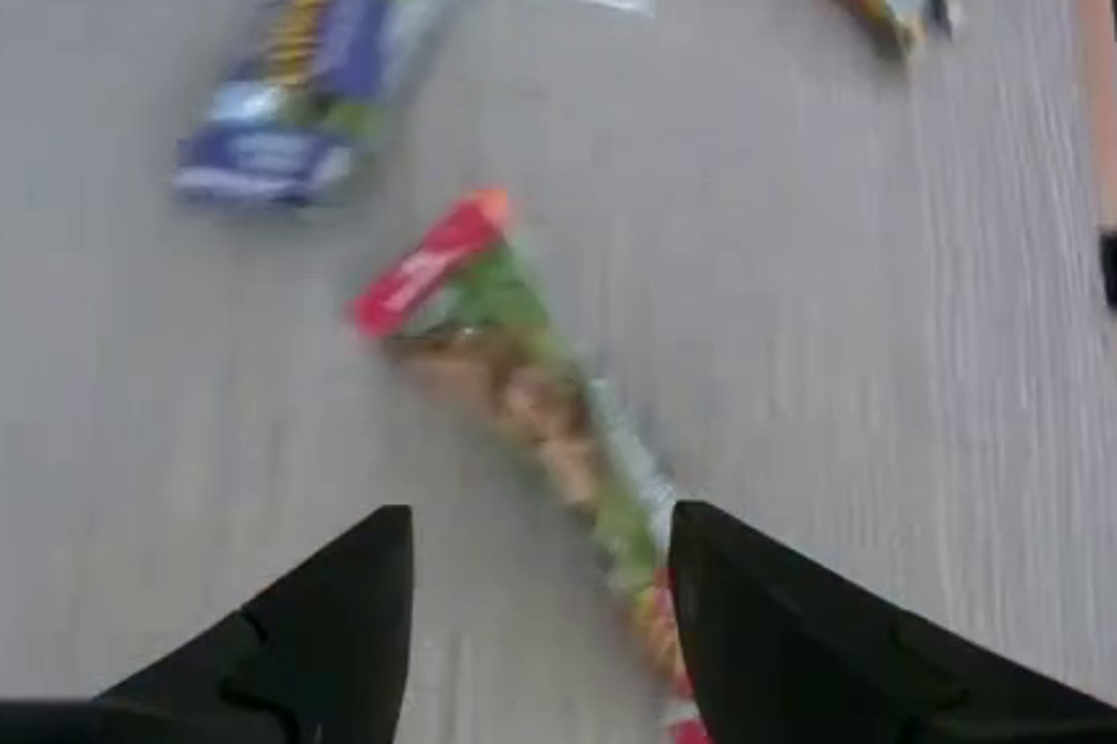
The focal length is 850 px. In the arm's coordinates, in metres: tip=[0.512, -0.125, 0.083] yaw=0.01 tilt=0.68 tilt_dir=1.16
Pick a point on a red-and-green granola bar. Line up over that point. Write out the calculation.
Red-and-green granola bar: at (534, 429)
Going straight down, the gripper lands at: (402, 580)
Gap right in the image ≈ 0.021 m
Gap up in the image ≈ 0.029 m
Image right, in the arm's axes = (cos(yaw), sin(yaw)) = (cos(0.01), sin(0.01)) = (1.000, 0.010)
Image up, in the arm's axes = (-sin(yaw), cos(yaw)) = (-0.010, 1.000)
Move = gap right × image right + gap up × image up = 0.021 × (1.000, 0.010) + 0.029 × (-0.010, 1.000) = (0.021, 0.029) m
Target = tip + move = (0.512, -0.125) + (0.021, 0.029) = (0.533, -0.096) m
Length of the move = √(0.021² + 0.029²) = 0.036 m
Lined up before moving (within 0.02 m)? 0.036 ≥ 0.02, so no
